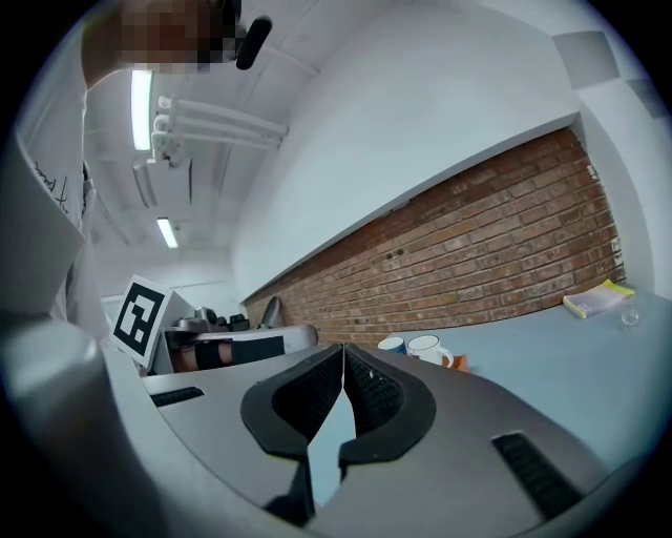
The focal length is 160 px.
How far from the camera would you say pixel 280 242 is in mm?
1483

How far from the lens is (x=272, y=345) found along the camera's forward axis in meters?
0.12

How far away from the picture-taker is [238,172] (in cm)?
189.0

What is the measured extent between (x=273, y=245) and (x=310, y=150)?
997mm

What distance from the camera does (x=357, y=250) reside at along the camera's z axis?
100.5cm

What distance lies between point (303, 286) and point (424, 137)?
1411 mm

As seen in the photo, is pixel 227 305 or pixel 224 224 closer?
pixel 224 224

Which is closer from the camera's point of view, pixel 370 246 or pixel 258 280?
pixel 370 246

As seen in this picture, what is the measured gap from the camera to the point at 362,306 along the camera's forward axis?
3.343 ft

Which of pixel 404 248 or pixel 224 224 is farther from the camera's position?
pixel 224 224

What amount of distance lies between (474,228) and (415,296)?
0.42 metres

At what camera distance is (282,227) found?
4.674 feet

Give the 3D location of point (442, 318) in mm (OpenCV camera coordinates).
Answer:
(483, 241, 677)

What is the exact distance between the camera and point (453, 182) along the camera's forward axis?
578 millimetres

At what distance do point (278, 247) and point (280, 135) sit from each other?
1224 millimetres

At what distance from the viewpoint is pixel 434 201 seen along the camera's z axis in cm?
65.4

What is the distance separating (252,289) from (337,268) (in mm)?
1957

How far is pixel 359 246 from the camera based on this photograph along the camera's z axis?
98.7 centimetres

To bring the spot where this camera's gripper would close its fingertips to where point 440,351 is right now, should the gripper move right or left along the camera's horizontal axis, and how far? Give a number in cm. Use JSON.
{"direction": "right", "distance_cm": 22.2}

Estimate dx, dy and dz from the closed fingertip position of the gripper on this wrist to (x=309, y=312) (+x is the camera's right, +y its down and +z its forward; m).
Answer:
(-0.309, 0.366, 1.375)

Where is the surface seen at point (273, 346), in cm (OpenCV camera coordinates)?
(-5.6, 6.3, 11.6)

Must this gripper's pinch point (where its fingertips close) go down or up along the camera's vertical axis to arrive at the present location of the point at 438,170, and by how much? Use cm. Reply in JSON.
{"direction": "up", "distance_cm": 43.7}

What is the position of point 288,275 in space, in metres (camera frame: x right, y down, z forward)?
(-0.593, 0.076, 1.699)

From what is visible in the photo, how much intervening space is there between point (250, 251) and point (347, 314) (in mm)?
1999

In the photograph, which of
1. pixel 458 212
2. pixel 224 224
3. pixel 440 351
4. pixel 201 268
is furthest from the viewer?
pixel 201 268

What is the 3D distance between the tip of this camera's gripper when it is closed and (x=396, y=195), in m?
0.71

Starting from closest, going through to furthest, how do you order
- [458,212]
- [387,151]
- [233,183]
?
[458,212] < [387,151] < [233,183]
